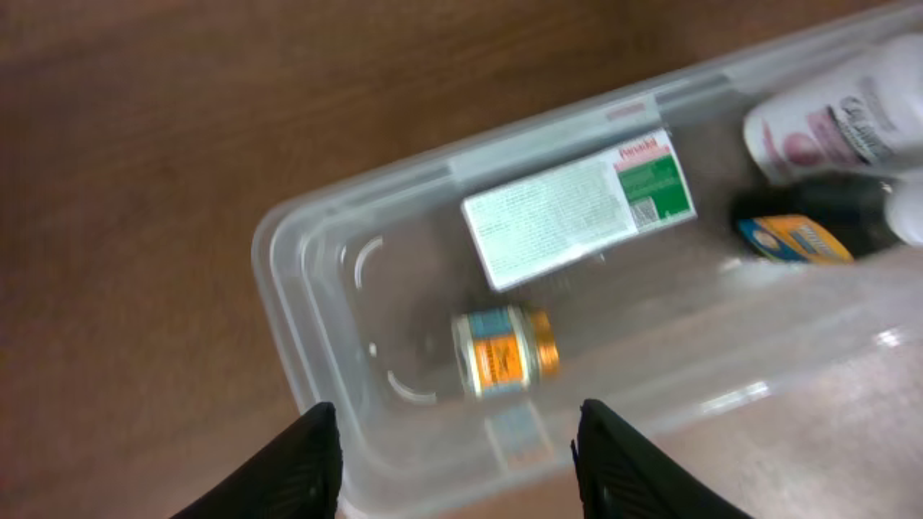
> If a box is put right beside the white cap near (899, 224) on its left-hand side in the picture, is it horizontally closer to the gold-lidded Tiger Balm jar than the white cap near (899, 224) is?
Yes
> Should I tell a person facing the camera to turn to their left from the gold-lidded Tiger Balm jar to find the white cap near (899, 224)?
Yes
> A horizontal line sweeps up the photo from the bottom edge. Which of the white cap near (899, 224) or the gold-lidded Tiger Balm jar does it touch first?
The gold-lidded Tiger Balm jar
